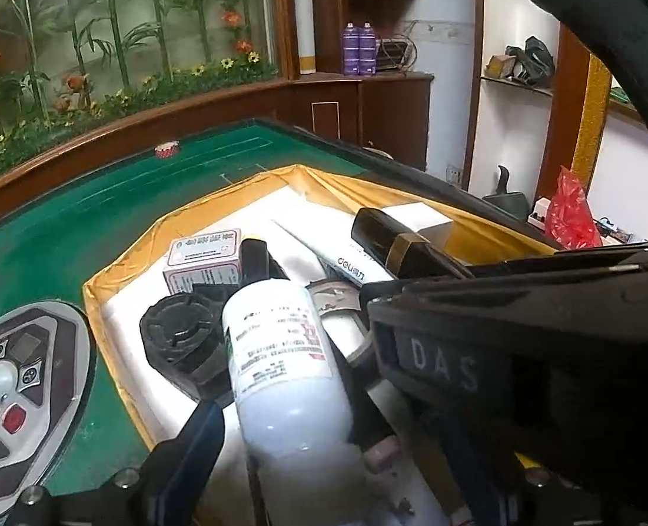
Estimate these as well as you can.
The range from the camera to the small white box located at (206, 256) is 0.20 m.
The range from the camera to pixel (195, 488) is 0.08 m.
The range from the camera to the white bottle located at (282, 368) is 0.10 m.
The range from the camera to the black ribbed cap located at (179, 329) is 0.17 m.
